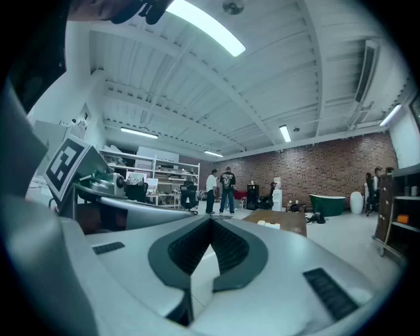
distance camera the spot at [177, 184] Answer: 148.9 inches
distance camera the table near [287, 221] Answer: 27.4 inches
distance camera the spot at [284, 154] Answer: 132.2 inches
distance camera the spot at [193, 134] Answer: 141.9 inches
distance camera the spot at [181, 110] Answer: 89.7 inches
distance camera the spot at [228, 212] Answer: 128.7 inches
